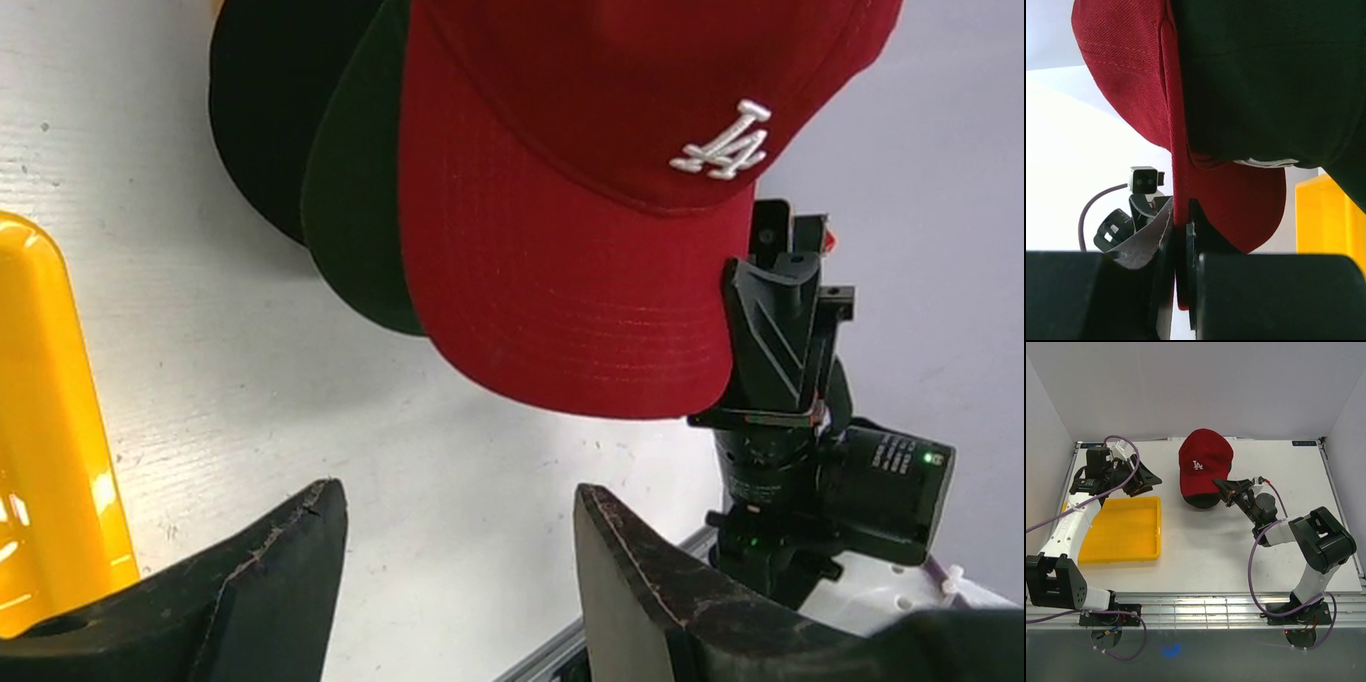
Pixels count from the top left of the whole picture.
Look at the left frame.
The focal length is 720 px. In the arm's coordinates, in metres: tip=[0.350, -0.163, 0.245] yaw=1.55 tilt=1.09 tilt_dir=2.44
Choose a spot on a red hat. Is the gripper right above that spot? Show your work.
Red hat: at (608, 193)
Spot straight below the gripper: (110, 426)
Error right in the image: about 0.106 m
Error up in the image: about 0.080 m
Image right, in the arm's axes = (cos(yaw), sin(yaw)) = (cos(1.55), sin(1.55)) = (0.021, 1.000)
Image up, in the arm's axes = (-sin(yaw), cos(yaw)) = (-1.000, 0.021)
Move = error right * image right + error up * image up = 0.106 * (0.021, 1.000) + 0.080 * (-1.000, 0.021) = (-0.078, 0.108) m
Target = tip + move = (0.350, -0.163) + (-0.078, 0.108) = (0.272, -0.055) m
Distance to move = sqrt((-0.078)^2 + 0.108^2) = 0.133 m
Lined up (within 0.02 m)? 0.133 >= 0.02, so no
